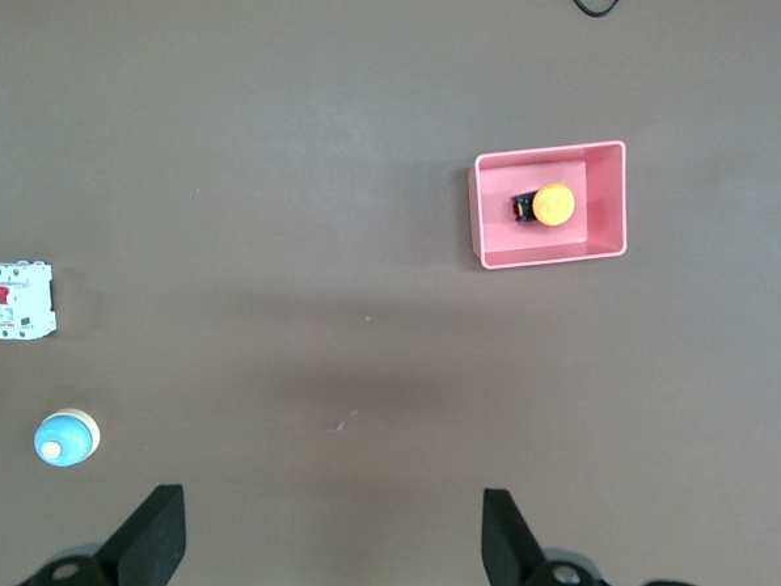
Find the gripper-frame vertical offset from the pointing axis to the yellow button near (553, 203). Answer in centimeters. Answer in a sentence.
The TCP, moving up or down in gripper coordinates to center on the yellow button near (553, 203), needs to go 12.7 centimeters up.
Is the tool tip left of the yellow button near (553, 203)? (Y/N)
Y
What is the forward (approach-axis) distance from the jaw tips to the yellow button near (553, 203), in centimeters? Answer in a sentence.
The fingertips would come level with the yellow button near (553, 203) after a forward move of 30.7 centimeters.
